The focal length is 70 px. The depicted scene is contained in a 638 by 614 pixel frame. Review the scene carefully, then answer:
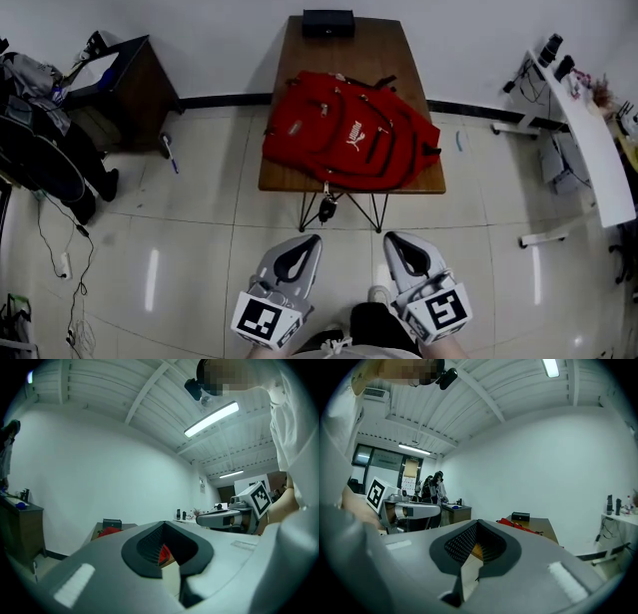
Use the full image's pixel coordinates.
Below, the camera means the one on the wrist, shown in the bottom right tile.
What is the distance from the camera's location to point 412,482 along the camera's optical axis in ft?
9.34

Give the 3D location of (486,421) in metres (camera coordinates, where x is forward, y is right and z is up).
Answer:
(1.597, 0.201, 1.605)

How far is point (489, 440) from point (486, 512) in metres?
1.64

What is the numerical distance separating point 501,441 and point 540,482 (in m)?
1.11

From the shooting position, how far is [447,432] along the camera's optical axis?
1997 mm

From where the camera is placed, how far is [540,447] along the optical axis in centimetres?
93.8

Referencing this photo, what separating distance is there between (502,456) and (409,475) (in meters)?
3.90

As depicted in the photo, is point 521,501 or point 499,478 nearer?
point 521,501

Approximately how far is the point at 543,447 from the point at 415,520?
1574mm

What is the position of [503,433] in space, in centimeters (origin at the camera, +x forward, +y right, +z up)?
(140.4, 53.6, 110.9)

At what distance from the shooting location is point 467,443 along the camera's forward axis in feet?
7.11

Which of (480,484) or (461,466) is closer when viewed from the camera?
(480,484)

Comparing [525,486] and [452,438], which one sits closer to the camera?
[525,486]

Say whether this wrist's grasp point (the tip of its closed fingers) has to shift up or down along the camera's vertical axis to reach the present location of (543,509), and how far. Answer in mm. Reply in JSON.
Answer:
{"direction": "down", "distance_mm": 306}

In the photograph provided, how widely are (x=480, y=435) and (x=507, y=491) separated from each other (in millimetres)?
1648

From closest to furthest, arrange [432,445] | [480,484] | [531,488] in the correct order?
[531,488] < [480,484] < [432,445]

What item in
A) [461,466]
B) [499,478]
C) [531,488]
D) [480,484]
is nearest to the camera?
[531,488]

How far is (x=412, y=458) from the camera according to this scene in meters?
2.76

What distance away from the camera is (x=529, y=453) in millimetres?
1060

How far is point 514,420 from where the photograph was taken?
1253 millimetres

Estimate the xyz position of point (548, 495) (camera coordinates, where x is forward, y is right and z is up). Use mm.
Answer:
(842, 980, -157)

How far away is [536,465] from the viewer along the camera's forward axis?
3.225 feet

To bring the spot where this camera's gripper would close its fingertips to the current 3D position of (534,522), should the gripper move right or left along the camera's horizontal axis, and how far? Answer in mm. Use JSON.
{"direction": "right", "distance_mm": 694}

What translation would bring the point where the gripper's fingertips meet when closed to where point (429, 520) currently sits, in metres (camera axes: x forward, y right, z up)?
(0.058, -0.121, -0.041)

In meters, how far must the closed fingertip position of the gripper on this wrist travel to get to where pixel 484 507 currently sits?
1.50

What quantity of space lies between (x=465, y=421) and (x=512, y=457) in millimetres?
1528

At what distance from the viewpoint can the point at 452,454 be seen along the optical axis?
2686 millimetres
